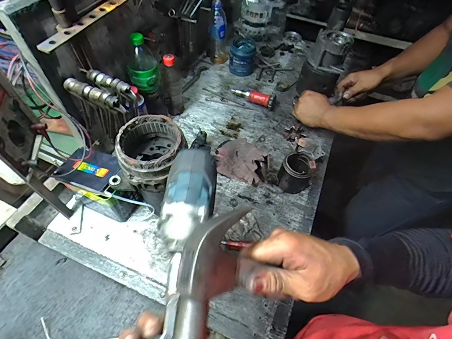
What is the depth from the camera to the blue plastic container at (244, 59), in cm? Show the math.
Opposite edges: (242, 37), (242, 76)
True size across the line of sight ≈ 14.3 cm
Apparent size = 76 - 37 = 39 px
Focal length ≈ 250 px
Distance from the camera = focal length × true size / apparent size = 250 × 14.3 / 39 = 91.7 cm
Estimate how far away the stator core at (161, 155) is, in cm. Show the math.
Opposite edges: (150, 114), (151, 190)
True size across the line of sight ≈ 14.6 cm
Apparent size = √((151 - 150)² + (190 - 114)²) = 76 px
Distance from the camera = focal length × true size / apparent size = 250 × 14.6 / 76 = 48.0 cm
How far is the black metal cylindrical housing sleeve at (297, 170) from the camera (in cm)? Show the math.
Opposite edges: (295, 151), (295, 194)
True size across the line of sight ≈ 11.0 cm
Apparent size = 194 - 151 = 43 px
Distance from the camera = focal length × true size / apparent size = 250 × 11.0 / 43 = 64.0 cm
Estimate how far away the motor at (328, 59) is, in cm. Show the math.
Opposite edges: (335, 30), (314, 91)
True size across the line of sight ≈ 20.9 cm
Apparent size = √((335 - 314)² + (91 - 30)²) = 65 px
Distance from the camera = focal length × true size / apparent size = 250 × 20.9 / 65 = 80.4 cm
